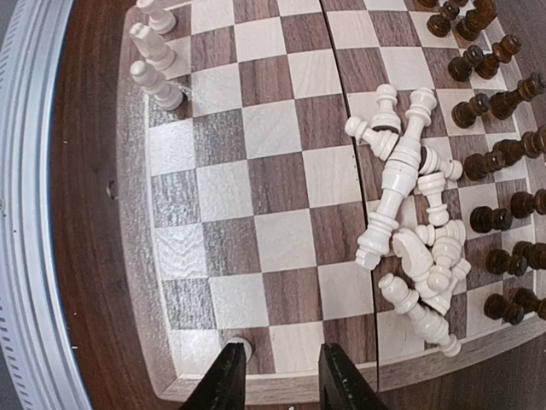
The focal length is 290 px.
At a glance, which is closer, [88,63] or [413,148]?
[413,148]

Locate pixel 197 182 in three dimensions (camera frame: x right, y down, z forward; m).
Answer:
(-0.044, -0.011, 0.157)

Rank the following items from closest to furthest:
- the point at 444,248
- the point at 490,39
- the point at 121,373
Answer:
the point at 444,248, the point at 490,39, the point at 121,373

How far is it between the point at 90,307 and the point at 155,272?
3.56 inches

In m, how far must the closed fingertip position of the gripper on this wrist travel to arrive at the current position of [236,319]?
0.06

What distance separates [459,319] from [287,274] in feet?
0.35

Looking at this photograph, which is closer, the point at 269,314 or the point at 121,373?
the point at 269,314

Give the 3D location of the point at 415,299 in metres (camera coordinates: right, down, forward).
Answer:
(0.070, 0.049, 0.129)

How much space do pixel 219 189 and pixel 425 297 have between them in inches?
4.85

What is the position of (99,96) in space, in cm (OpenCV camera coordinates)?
(-14.4, -8.6, 19.4)

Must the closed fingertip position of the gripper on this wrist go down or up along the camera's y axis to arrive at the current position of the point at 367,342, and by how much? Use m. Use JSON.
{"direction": "down", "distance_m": 0.023}

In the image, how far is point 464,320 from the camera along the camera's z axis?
13.8 cm

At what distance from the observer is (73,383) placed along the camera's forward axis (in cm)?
18.2

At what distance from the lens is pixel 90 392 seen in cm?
18.1

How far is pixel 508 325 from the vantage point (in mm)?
135

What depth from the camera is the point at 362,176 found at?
0.488 feet

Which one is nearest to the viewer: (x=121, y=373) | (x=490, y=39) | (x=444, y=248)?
(x=444, y=248)

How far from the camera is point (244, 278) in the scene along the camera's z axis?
151mm

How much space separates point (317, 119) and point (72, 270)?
212 mm

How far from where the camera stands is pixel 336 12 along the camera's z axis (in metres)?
0.16

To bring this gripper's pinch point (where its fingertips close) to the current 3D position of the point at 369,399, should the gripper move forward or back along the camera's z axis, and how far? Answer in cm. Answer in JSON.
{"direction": "back", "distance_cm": 3.4}

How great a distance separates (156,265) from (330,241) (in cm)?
10.0

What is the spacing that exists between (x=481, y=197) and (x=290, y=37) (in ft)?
0.49

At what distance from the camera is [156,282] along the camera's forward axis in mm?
155

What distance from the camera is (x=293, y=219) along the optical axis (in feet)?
0.49

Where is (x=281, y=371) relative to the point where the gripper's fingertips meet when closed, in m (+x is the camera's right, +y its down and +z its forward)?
(0.001, 0.041, 0.054)
